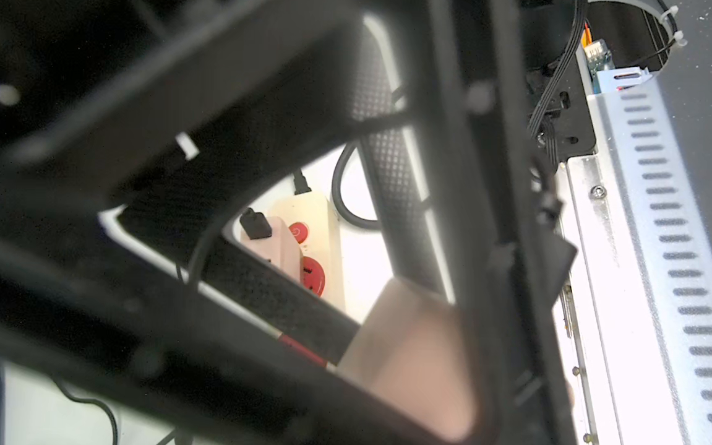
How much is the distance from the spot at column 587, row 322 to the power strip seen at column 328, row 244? Somewhere around 180mm.
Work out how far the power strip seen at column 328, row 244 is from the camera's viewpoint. Roughly 310mm.
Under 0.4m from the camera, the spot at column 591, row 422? yes
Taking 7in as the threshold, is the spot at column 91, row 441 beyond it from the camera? yes
